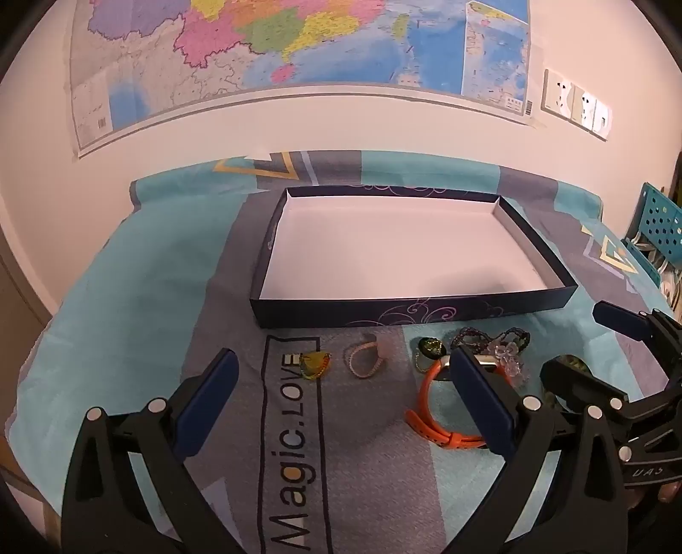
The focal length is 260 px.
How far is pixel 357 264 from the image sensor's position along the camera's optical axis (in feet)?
0.809

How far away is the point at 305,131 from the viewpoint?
1.196 feet

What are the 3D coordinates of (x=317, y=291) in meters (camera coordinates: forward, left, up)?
(0.220, 0.021, -0.014)

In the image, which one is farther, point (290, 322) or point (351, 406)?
point (290, 322)

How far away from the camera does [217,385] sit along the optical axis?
0.082m

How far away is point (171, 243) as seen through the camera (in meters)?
0.278

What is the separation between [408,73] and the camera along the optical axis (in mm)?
300

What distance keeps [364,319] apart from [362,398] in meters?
0.057

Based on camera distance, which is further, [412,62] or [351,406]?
[412,62]

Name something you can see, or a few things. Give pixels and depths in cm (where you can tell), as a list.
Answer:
- orange watch [424, 395]: 13.9 cm
- teal perforated bin [657, 217]
- shallow dark blue box [384, 309]: 18.1 cm
- pink bead bracelet [365, 360]
- yellow pendant [314, 363]: 16.2 cm

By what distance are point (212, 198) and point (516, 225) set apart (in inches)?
17.65

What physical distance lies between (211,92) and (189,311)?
345 millimetres

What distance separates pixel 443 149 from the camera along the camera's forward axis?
38.4cm

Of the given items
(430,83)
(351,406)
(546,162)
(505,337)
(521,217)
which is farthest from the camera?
(546,162)

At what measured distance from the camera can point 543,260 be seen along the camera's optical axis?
0.235 metres

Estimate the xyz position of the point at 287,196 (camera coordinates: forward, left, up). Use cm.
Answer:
(30.8, 6.9, 9.7)

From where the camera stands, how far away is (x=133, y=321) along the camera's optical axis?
186 mm

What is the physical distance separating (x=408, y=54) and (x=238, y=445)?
48.6 cm
